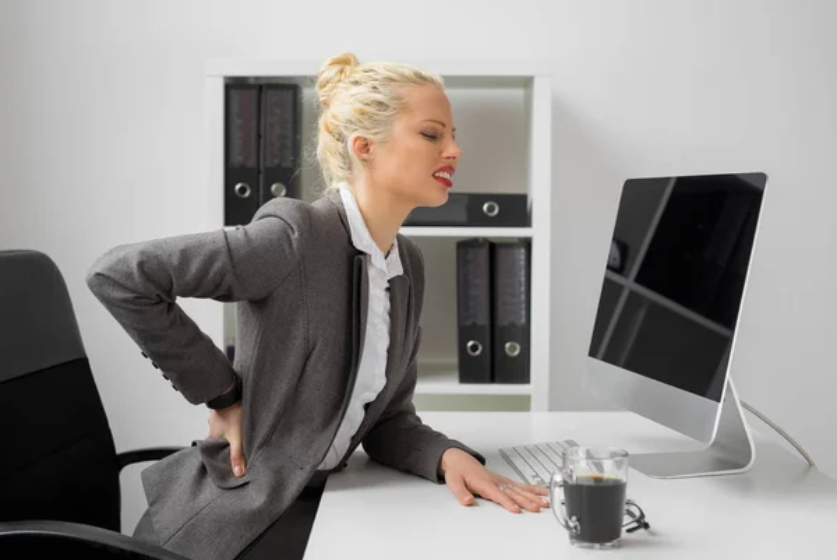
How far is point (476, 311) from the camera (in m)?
2.545
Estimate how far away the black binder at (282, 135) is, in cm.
252.0
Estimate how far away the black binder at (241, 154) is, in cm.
251.6
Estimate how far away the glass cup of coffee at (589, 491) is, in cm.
113.2
